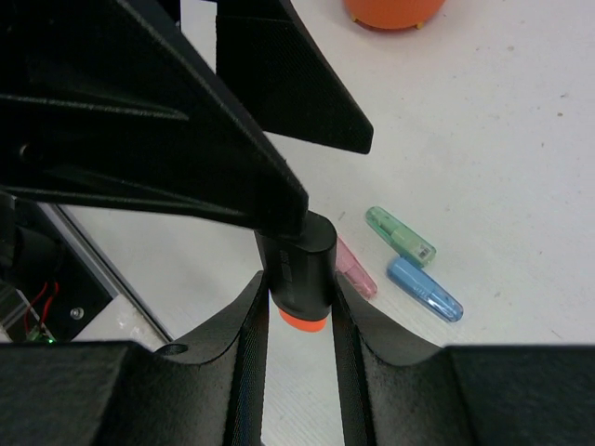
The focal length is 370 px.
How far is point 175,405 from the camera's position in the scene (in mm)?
49

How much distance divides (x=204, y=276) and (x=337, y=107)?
0.986 ft

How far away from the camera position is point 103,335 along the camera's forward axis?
39.3 cm

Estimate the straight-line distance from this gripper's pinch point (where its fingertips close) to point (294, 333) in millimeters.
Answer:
247

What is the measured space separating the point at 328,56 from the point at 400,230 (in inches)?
10.37

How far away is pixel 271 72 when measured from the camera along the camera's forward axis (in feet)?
0.537

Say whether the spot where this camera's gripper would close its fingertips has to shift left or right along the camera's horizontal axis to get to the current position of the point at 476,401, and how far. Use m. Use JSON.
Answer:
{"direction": "right", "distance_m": 0.017}

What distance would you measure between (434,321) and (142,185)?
1.119 feet

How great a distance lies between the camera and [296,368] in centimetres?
36.8

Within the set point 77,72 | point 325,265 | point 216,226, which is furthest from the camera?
point 216,226

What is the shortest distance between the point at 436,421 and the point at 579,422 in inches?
0.60

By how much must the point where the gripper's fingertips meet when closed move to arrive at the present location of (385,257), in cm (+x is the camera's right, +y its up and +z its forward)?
(8.8, -1.3, 24.4)

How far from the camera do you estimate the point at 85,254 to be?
1.410ft

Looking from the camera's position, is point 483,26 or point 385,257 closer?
point 385,257

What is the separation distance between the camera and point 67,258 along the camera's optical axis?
1.376 feet

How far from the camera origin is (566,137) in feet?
1.358

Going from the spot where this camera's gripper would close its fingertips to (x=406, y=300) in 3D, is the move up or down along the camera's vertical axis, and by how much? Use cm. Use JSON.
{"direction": "down", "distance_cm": 5.6}

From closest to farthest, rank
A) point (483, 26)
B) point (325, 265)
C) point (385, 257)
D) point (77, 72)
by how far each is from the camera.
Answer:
1. point (77, 72)
2. point (325, 265)
3. point (385, 257)
4. point (483, 26)

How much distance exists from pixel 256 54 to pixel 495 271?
32.9 cm

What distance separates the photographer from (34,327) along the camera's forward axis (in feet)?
1.328

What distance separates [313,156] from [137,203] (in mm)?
364

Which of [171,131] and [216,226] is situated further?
[216,226]

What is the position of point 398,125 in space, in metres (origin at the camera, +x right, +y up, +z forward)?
(0.113, 0.125, 0.443)

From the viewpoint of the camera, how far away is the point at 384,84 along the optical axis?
0.464 m

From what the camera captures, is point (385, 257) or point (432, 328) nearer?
point (432, 328)

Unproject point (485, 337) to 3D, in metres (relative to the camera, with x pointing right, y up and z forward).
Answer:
(0.178, -0.107, 0.357)

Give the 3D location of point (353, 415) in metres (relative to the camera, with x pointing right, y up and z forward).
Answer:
(0.011, -0.044, 0.085)
